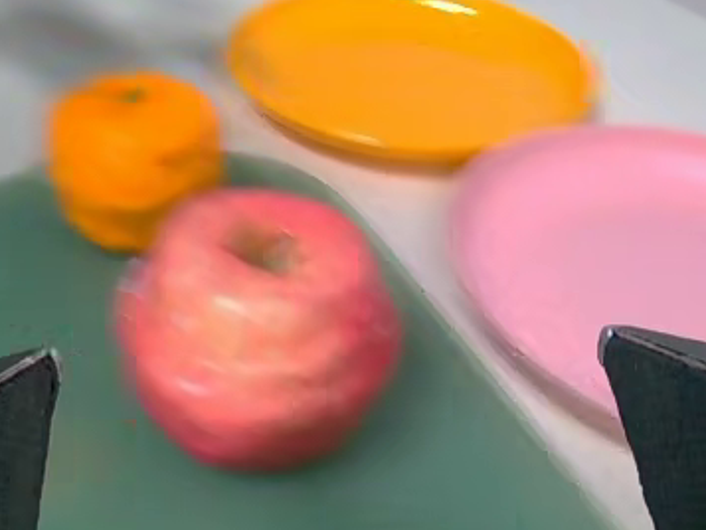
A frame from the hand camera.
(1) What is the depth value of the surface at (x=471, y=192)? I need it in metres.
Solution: 0.356 m.
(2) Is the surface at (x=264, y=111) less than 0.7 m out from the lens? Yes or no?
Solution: Yes.
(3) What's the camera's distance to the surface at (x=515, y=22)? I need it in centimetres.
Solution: 49.9 cm.
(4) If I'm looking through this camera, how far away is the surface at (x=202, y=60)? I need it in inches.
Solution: 18.2 in.
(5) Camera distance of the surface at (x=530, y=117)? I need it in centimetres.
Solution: 43.3 cm.
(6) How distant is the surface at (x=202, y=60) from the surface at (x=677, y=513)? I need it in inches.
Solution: 16.6 in.
